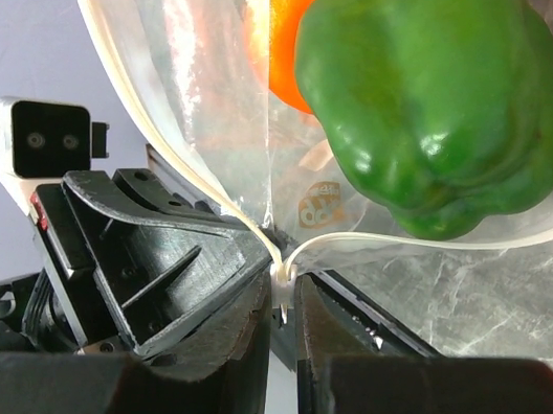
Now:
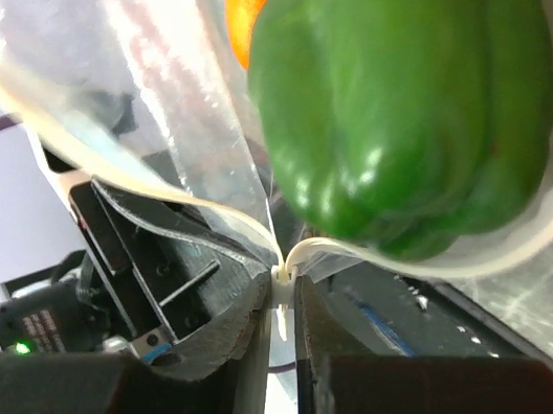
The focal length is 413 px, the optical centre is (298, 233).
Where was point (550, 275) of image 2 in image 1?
[499, 326]
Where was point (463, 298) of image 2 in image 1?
[418, 341]
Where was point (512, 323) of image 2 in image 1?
hidden
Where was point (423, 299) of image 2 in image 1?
[379, 339]
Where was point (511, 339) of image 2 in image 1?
hidden
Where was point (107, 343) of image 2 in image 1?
hidden
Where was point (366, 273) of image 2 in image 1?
hidden
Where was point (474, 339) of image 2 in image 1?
hidden
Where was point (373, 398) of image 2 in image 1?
on the gripper
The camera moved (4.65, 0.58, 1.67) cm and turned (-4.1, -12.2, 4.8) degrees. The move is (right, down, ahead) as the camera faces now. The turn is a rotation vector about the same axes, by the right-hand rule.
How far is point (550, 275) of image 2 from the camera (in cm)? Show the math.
Match in image 1: (499, 326)
Lens distortion: small
With the camera's turn undone = (499, 326) rotated by (4.1, 12.2, -4.8) degrees = (626, 283)
Shift in x = 626 - 550 = 76 px
Pixels from centre = 626 - 298 = 328 px
Depth = (focal length * move right - pixels from centre * move ahead) / shift = (413 * 4.65 - 328 * 1.67) / 76 = (1920.45 - 547.76) / 76 = 1372.69 / 76 = 18.1 cm
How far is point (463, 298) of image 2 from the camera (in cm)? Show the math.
Match in image 1: (418, 341)
Lens distortion: small
With the camera's turn undone = (418, 341) rotated by (4.1, 12.2, -4.8) degrees = (527, 303)
Shift in x = 527 - 463 = 64 px
Pixels from centre = 527 - 298 = 229 px
Depth = (focal length * move right - pixels from centre * move ahead) / shift = (413 * 4.65 - 229 * 1.67) / 64 = (1920.45 - 382.43) / 64 = 1538.02 / 64 = 24.0 cm
